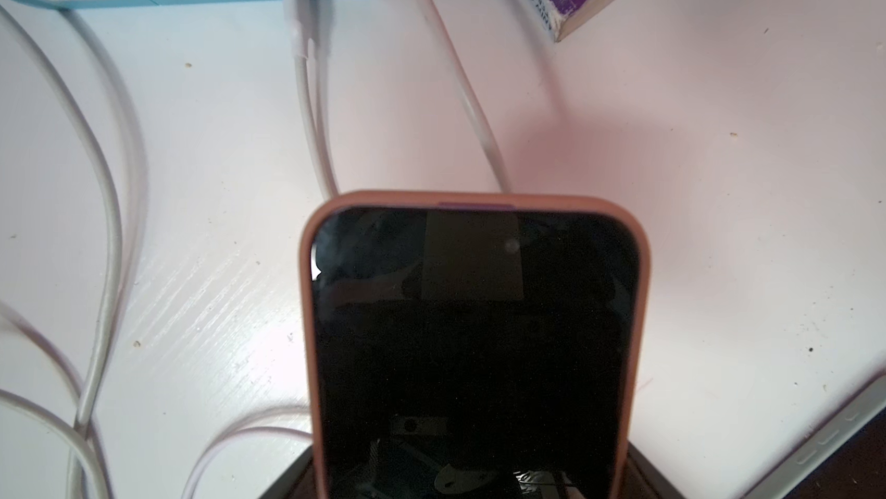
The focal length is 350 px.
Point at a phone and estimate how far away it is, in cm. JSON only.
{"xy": [473, 301], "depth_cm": 7.9}
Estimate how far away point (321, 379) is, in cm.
8.1
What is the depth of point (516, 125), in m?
0.165
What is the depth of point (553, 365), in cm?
8.2
